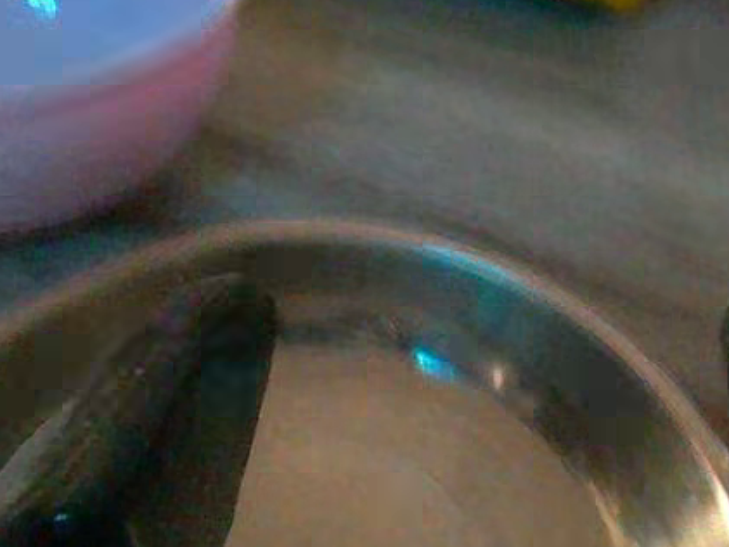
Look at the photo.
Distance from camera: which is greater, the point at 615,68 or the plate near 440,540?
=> the point at 615,68
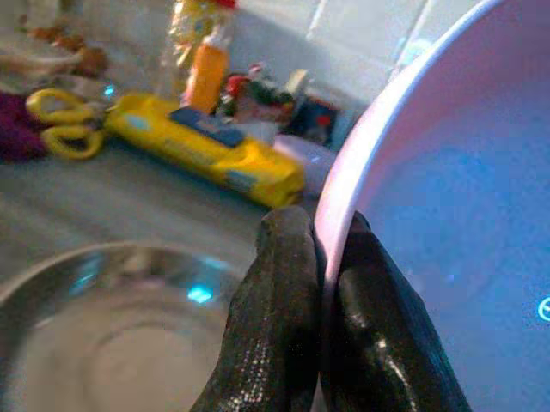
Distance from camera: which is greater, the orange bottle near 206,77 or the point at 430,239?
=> the orange bottle near 206,77
